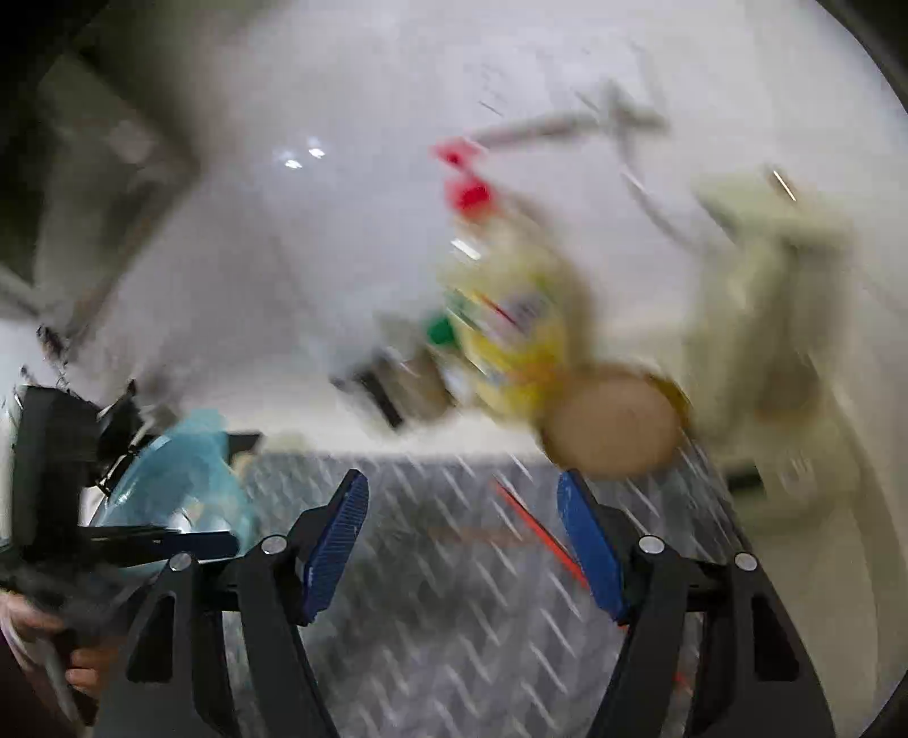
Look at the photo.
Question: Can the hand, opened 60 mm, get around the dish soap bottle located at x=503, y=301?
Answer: no

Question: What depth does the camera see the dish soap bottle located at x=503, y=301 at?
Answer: approx. 267 mm

